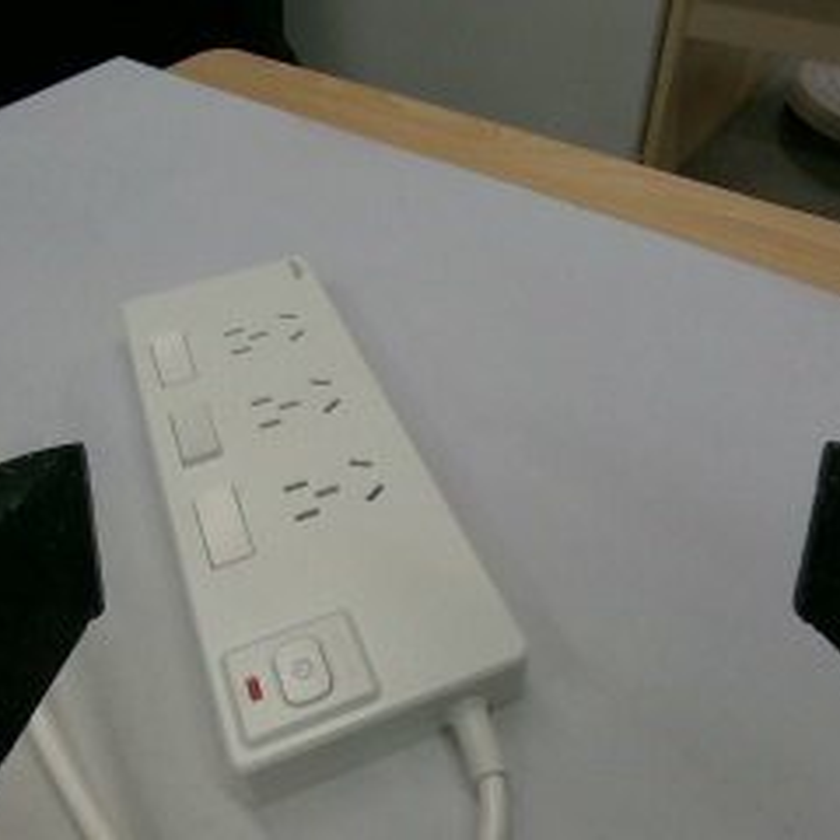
**I'm curious how wide the power strip is. Measure in cm.**
8.2 centimetres

**what depth is the power strip at
Measure in cm.**
24.6 centimetres

